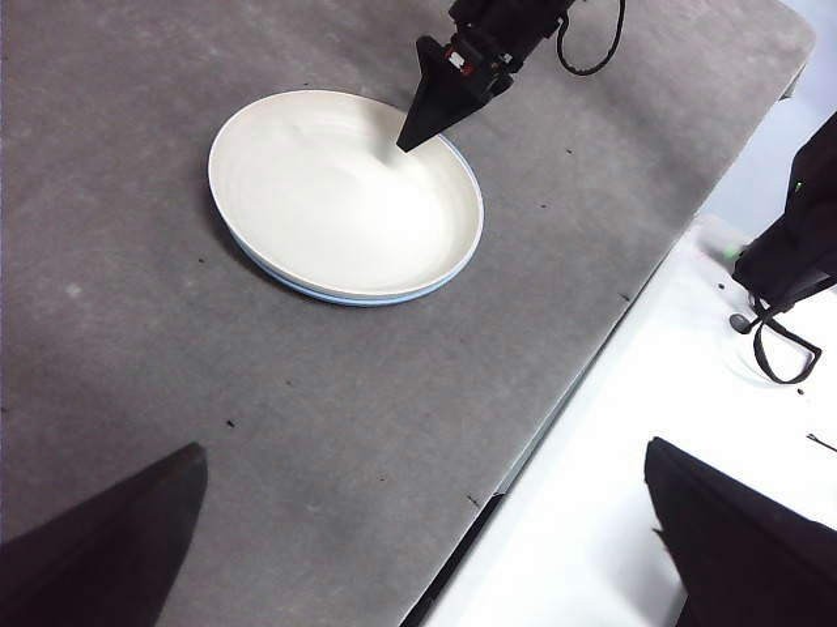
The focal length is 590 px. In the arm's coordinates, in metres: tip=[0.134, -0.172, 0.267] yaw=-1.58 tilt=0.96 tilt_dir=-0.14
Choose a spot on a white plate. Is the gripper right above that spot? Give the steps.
White plate: pixel (343, 193)
Going straight down, the gripper lands at: (348, 617)
Offset right in the image ≈ -0.028 m
Offset up in the image ≈ 0.294 m
Image right, in the arm's axes = (cos(yaw), sin(yaw)) = (cos(-1.58), sin(-1.58)) = (-0.009, -1.000)
Image up, in the arm's axes = (-sin(yaw), cos(yaw)) = (1.000, -0.009)
Move = offset right × image right + offset up × image up = -0.028 × (-0.009, -1.000) + 0.294 × (1.000, -0.009) = (0.294, 0.025) m
Target = tip + move = (0.134, -0.172) + (0.294, 0.025) = (0.428, -0.147) m
Length of the move = √(0.294² + 0.025²) = 0.295 m
Lined up (within 0.02 m)? 0.295 ≥ 0.02, so no
